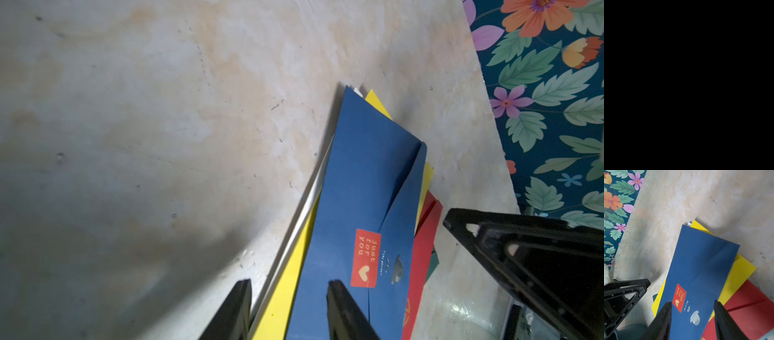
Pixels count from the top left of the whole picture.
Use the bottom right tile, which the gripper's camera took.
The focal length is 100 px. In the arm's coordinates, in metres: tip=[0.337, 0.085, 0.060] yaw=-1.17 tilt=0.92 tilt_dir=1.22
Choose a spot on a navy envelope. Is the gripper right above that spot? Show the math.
Navy envelope: at (699, 261)
Where the gripper would land: (706, 299)
Offset right in the image ≈ -0.009 m
Offset up in the image ≈ 0.044 m
Image right, in the arm's axes = (cos(yaw), sin(yaw)) = (cos(-1.17), sin(-1.17)) = (0.390, -0.921)
Image up, in the arm's axes = (-sin(yaw), cos(yaw)) = (0.921, 0.390)
Move = offset right × image right + offset up × image up = -0.009 × (0.390, -0.921) + 0.044 × (0.921, 0.390) = (0.037, 0.025) m
Goal = tip + move = (0.337, 0.085) + (0.037, 0.025) = (0.374, 0.110) m
Length of the move = √(0.037² + 0.025²) = 0.045 m
Lined up (within 0.02 m)? 0.045 ≥ 0.02, so no
